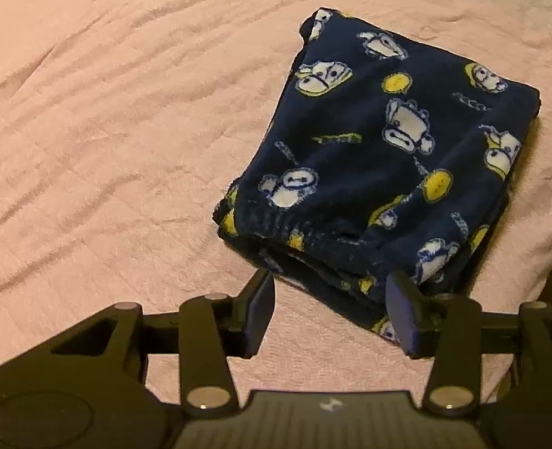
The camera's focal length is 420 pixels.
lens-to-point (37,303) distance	42.1 cm
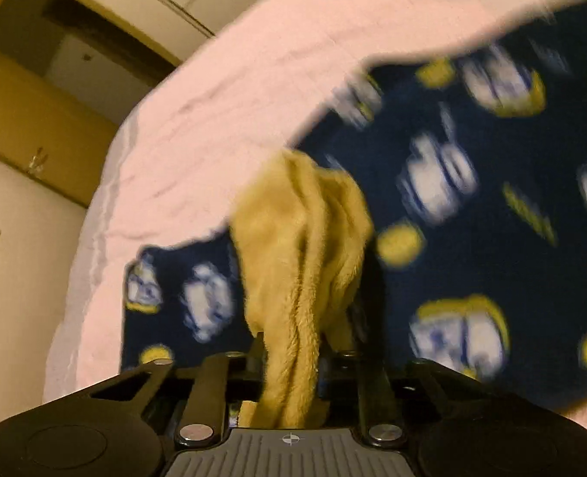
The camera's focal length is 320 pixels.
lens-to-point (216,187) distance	45.0 cm
